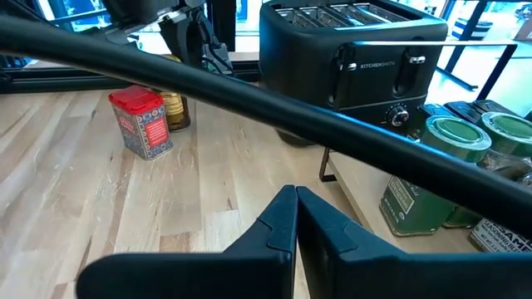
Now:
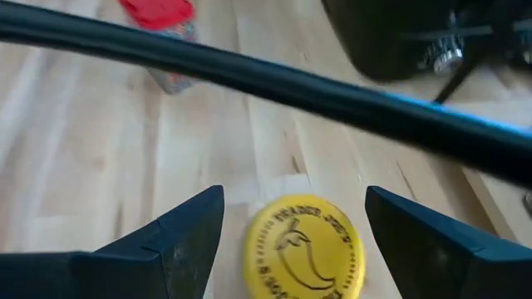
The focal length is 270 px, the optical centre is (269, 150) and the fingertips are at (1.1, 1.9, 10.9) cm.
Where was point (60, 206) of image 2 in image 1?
[42, 242]
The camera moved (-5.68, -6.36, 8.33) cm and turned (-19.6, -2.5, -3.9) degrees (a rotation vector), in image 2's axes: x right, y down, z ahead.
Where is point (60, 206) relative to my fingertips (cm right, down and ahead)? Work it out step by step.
In image 1: (42, 242)
Lens distortion: small
With the camera's turn undone = (42, 242) rotated by (19.6, 2.5, 3.9) degrees = (68, 131)
Shift in y = 131 - 206 = -75 px
Pixels from centre = 131 - 150 = -19 px
Depth = (focal length × move down - pixels from centre × move ahead) / shift = (270 × (-6.36) - (-19) × 8.33) / (-75) = (-1717.2 - (-158.27)) / (-75) = -1558.93 / (-75) = 20.8 cm
Right of the camera ≈ -16.3 cm
Down from the camera ≈ 4.4 cm
From the fingertips = (right, down, depth) - fingertips = (-16.3, 4.4, 20.8) - (1.1, 1.9, 10.9) = (-17.4, 2.5, 9.9) cm
Between the fingers? no
